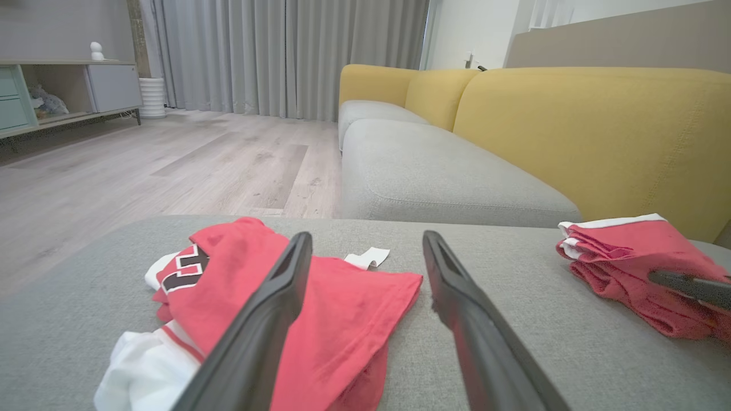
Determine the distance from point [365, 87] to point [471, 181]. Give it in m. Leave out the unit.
2.35

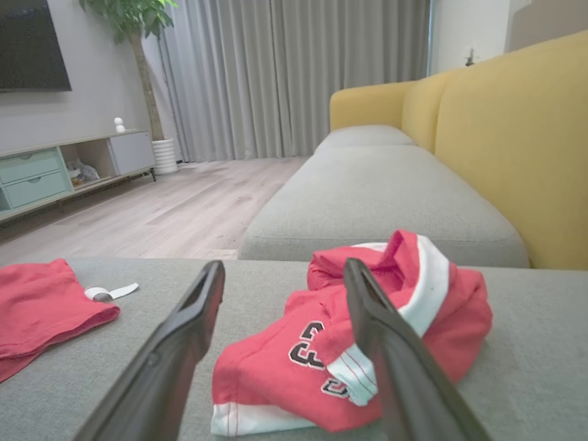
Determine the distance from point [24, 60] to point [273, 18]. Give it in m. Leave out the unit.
2.29

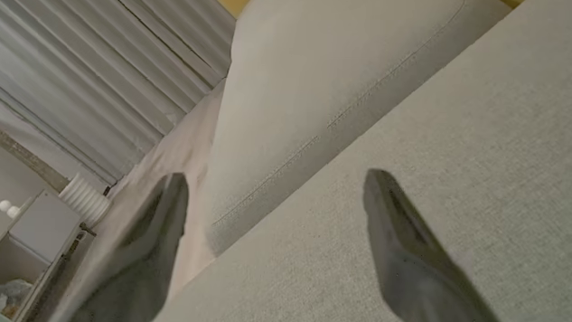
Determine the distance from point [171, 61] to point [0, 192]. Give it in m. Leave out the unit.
1.60

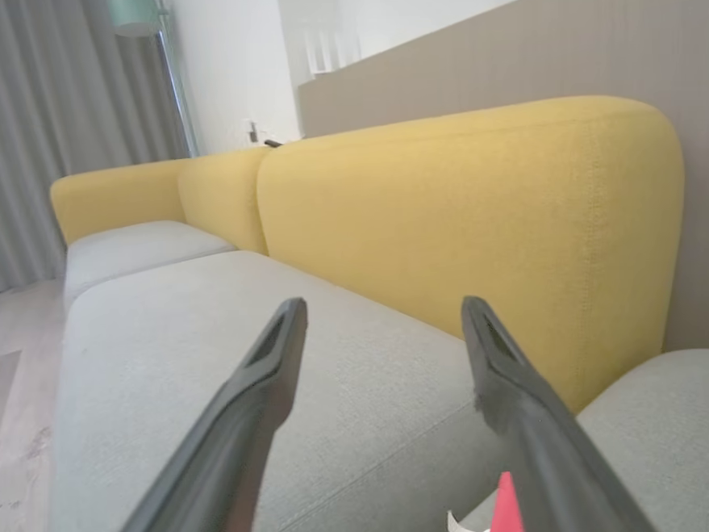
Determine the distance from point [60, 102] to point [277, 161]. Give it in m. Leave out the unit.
2.37

